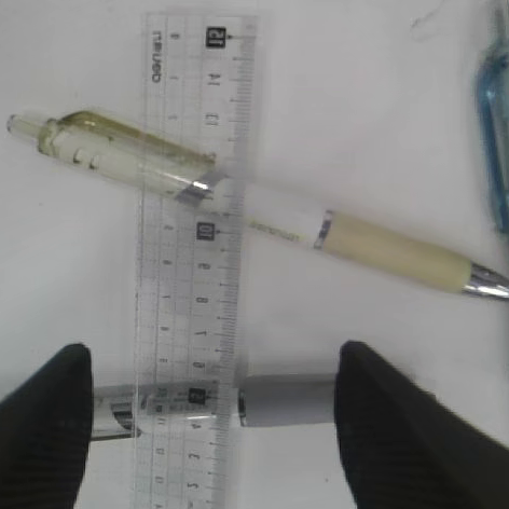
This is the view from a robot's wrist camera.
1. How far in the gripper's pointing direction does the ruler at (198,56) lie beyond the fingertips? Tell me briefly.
5.4 cm ahead.
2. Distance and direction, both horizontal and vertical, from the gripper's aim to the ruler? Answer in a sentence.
Shift 0.4 cm to the left and 6.8 cm up.
